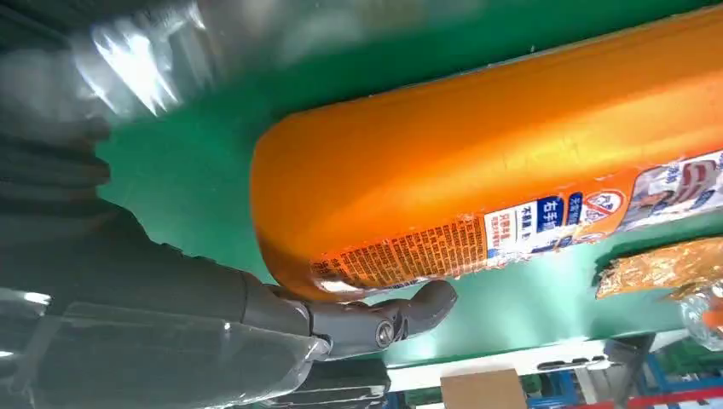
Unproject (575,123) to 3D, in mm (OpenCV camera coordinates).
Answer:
(61, -24, 104)

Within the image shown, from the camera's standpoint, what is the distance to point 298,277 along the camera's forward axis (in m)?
0.122

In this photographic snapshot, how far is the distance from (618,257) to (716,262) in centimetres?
10.4

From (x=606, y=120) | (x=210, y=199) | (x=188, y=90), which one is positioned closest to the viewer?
(x=606, y=120)

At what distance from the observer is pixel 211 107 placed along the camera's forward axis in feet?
0.494

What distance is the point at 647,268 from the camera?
1.160ft

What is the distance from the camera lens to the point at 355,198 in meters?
0.118

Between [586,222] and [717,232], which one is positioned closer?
[586,222]

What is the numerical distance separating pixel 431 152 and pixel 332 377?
2.012ft

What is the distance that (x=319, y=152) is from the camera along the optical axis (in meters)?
0.126

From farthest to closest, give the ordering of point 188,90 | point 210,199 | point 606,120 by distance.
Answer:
1. point 210,199
2. point 188,90
3. point 606,120

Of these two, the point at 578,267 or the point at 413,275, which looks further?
the point at 578,267

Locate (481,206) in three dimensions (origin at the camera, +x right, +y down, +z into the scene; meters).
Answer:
(0.037, 0.000, 0.113)

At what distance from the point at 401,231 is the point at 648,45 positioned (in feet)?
0.295

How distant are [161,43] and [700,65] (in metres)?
0.163

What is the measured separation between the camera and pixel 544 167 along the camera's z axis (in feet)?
0.351

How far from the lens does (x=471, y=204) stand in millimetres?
113

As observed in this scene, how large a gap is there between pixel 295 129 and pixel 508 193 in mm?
77

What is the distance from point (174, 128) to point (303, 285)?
0.094 metres

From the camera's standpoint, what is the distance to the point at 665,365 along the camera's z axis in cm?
201.6

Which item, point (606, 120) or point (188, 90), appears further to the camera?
point (188, 90)

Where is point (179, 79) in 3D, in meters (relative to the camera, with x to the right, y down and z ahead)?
(-0.069, -0.048, 0.137)

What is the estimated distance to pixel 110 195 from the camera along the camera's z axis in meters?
0.196
